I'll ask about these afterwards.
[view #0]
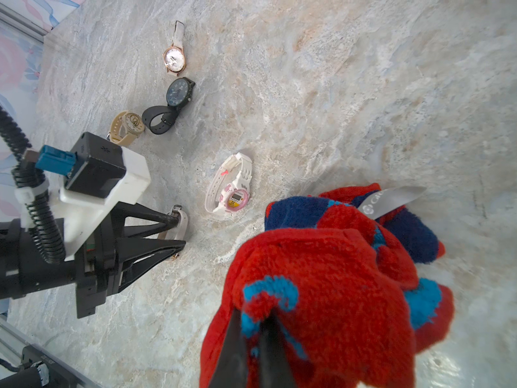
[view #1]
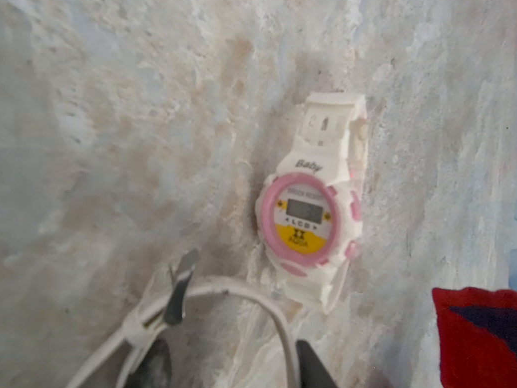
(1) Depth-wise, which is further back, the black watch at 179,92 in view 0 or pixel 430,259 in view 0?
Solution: the black watch at 179,92 in view 0
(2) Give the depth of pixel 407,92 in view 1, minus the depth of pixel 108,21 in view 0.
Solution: -10.3in
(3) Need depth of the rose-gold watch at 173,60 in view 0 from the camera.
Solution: 12.0in
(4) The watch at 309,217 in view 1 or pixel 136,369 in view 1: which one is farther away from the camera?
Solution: the watch at 309,217 in view 1
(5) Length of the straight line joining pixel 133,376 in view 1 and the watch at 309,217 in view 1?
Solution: 2.4in
